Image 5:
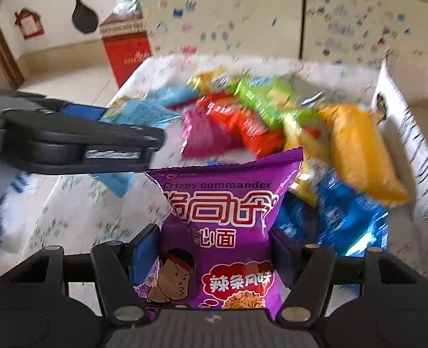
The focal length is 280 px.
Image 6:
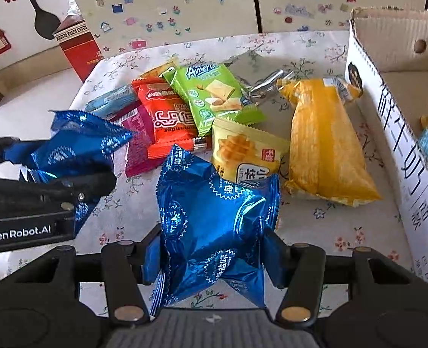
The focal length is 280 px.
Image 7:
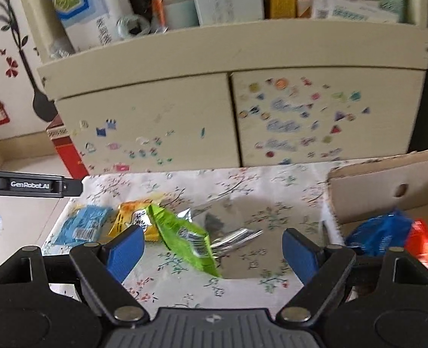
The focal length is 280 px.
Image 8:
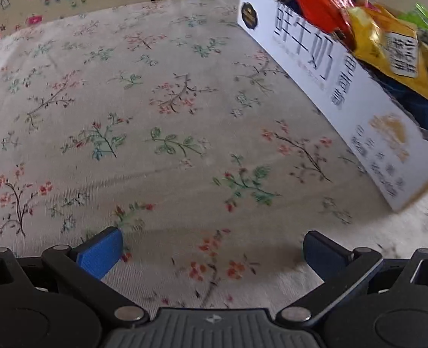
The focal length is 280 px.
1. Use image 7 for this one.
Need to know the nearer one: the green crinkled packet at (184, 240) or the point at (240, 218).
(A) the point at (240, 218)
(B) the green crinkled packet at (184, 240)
(B)
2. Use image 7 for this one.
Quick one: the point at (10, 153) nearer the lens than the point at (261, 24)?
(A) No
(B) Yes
(A)
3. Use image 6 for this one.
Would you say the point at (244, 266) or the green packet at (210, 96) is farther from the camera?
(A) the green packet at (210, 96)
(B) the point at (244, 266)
(A)
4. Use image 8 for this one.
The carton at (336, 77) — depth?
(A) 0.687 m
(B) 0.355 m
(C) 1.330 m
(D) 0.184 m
(D)
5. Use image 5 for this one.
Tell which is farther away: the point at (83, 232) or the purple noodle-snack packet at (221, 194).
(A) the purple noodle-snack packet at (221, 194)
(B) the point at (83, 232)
(B)
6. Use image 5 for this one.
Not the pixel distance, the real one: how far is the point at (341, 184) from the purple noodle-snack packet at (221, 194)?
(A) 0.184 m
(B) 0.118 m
(B)
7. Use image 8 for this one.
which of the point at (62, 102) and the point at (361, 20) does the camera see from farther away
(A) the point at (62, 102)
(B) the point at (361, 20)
(A)
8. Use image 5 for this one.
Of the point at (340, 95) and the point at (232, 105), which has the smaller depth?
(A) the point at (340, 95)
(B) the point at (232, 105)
(B)
